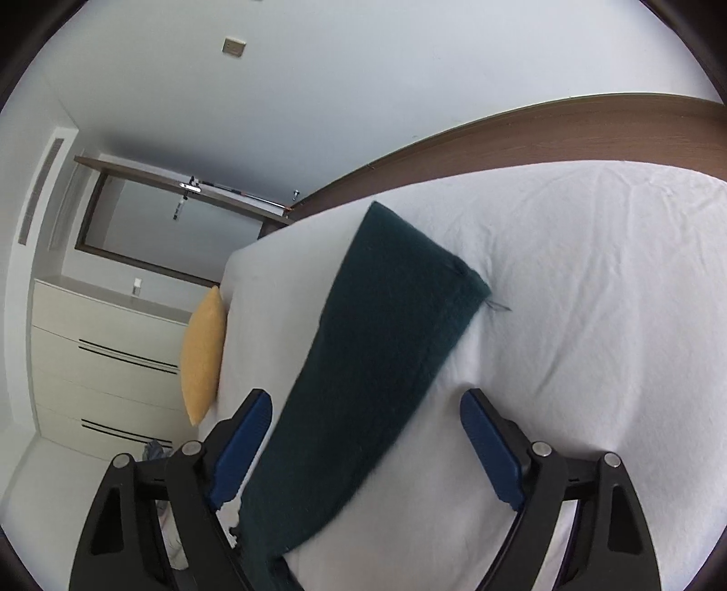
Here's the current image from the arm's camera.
> Compute the depth of the surface at (x=370, y=488) in camera coordinates. Measure in cm.
Approximately 18.2 cm
> What's the distance to the surface at (x=527, y=328) from the camera position (cm)?
Approximately 12.9 cm
> How far away does the surface at (x=589, y=272) sit from the point where this was shot (cm)?
Approximately 10.5 cm
> How long would a straight line from the surface at (x=236, y=91) to the surface at (x=527, y=328) be (cm)?
Approximately 159.6 cm
> Determine whether the surface at (x=503, y=208) is located at a distance greater than 8 cm from the camera. Answer yes or no.
Yes
> Tell me the distance from the viewpoint to the surface at (x=236, y=91). Measure in cm.
Approximately 96.6 cm
> Of the surface at (x=217, y=109) and the surface at (x=598, y=227), which has the smaller depth?
The surface at (x=598, y=227)
> Please compute the straight-line distance between the surface at (x=598, y=227) and the surface at (x=503, y=208). Measure in cm.
Approximately 6.5 cm
